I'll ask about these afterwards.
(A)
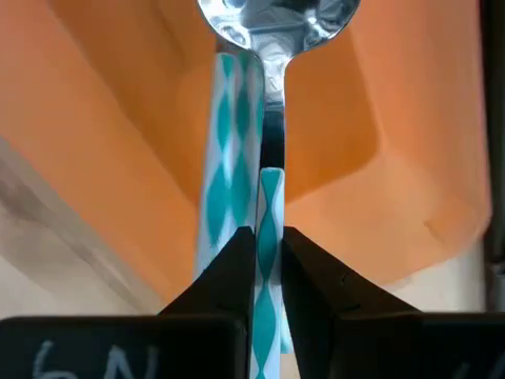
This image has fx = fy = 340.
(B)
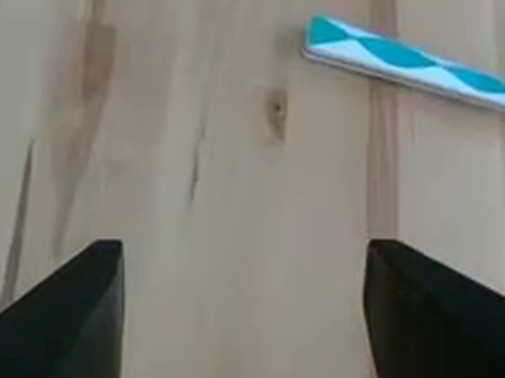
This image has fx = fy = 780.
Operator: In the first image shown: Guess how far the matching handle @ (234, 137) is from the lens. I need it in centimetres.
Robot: 12.2 cm
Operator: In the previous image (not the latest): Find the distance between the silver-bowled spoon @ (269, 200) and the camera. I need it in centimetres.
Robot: 9.6 cm
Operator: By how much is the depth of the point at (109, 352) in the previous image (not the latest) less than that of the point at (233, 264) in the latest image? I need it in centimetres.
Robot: 22.5 cm
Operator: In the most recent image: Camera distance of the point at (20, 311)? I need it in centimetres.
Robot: 7.9 cm
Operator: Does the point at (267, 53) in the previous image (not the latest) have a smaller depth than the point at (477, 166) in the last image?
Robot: Yes
